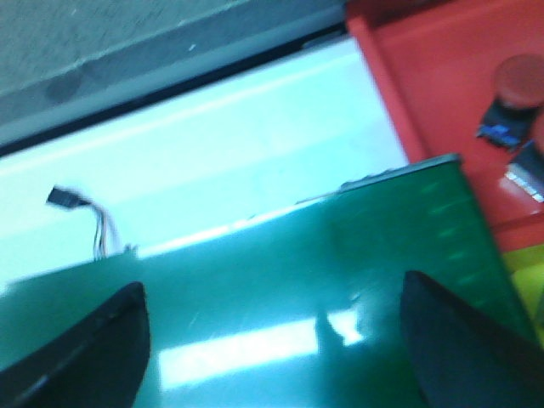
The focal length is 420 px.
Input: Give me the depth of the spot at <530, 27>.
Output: About 350 millimetres.
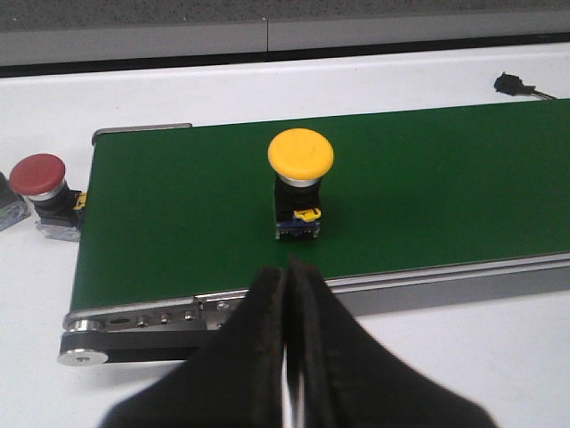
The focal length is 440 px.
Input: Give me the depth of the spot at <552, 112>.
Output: About 385 millimetres.
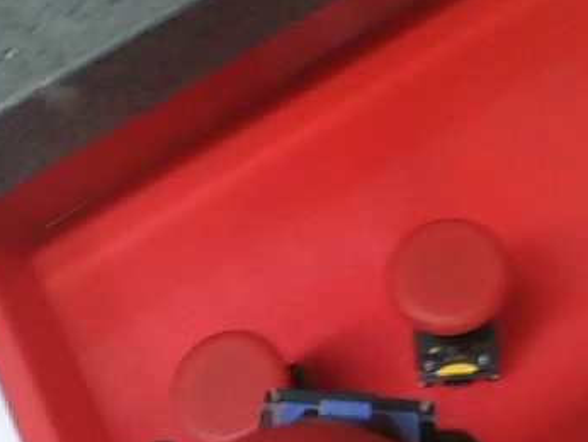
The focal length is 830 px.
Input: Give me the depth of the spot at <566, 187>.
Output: About 344 millimetres.
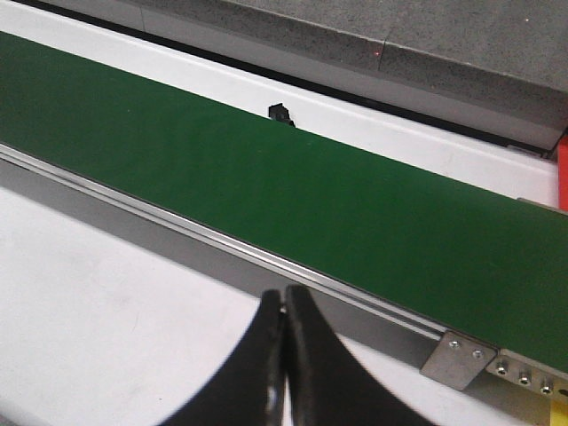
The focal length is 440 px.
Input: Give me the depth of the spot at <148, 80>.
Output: About 471 millimetres.
